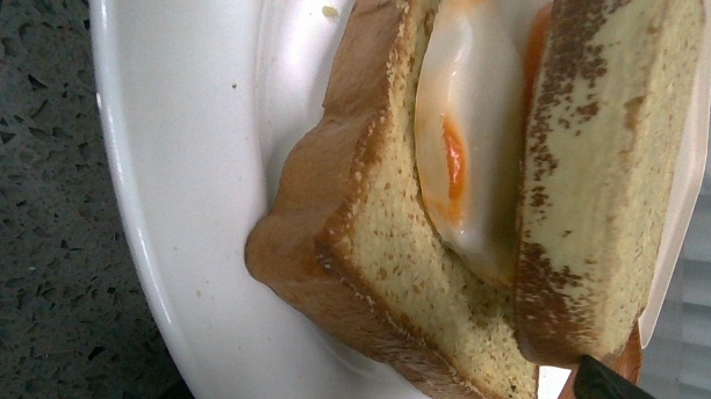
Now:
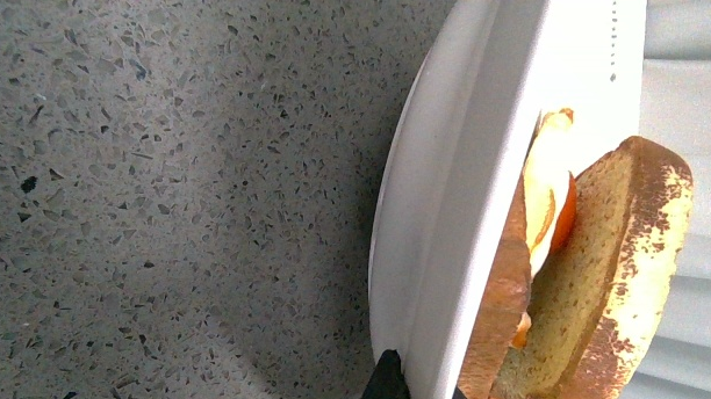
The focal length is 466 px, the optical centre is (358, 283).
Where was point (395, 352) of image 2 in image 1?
on the gripper
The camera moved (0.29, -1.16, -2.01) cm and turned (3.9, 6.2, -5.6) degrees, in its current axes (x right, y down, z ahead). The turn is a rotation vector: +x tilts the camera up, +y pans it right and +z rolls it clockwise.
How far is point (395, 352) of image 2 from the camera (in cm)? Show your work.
Match in image 1: it moves with the camera, so can't triangulate
Estimated depth ≈ 9.7 cm
